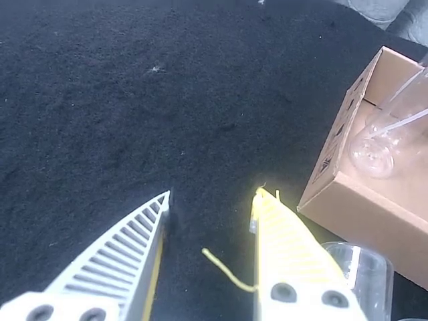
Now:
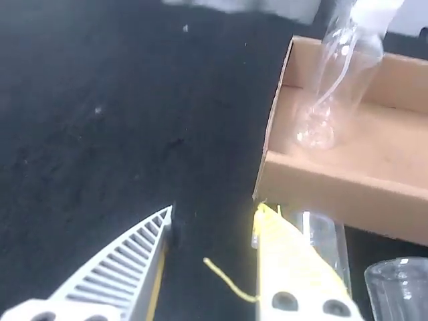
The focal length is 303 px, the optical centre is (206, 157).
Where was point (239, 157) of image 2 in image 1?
[290, 161]
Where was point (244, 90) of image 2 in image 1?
[309, 89]
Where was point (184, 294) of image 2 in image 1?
[208, 289]
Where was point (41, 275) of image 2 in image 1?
[69, 230]
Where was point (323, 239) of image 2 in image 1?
[368, 275]
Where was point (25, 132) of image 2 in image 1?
[75, 73]
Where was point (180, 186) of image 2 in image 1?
[224, 175]
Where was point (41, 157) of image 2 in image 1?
[88, 104]
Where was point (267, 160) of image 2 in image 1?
[335, 180]
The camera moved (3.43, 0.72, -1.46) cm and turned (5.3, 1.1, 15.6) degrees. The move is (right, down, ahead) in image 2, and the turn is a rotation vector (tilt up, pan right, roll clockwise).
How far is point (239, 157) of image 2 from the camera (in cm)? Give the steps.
In image 1: (290, 161)
Lens distortion: small
Corrected for the turn = (290, 161) rotated by (-5.3, -1.1, -15.6) degrees = (286, 167)
Shift in x = 286 − 239 = 47 px
Pixels from centre = 286 − 206 = 80 px
Depth = (focal length × move right − pixels from centre × move ahead) ÷ shift = (303 × 3.43 − 80 × (-1.46)) ÷ 47 = (1039.29 − (-116.8)) ÷ 47 = 1156.09 ÷ 47 = 24.6 cm
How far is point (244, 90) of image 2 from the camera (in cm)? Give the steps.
In image 1: (309, 89)
Lens distortion: small
Corrected for the turn = (309, 89) rotated by (-5.3, -1.1, -15.6) degrees = (283, 94)
Shift in x = 283 − 244 = 39 px
Pixels from centre = 283 − 206 = 77 px
Depth = (focal length × move right − pixels from centre × move ahead) ÷ shift = (303 × 3.43 − 77 × (-1.46)) ÷ 39 = (1039.29 − (-112.42)) ÷ 39 = 1151.71 ÷ 39 = 29.5 cm
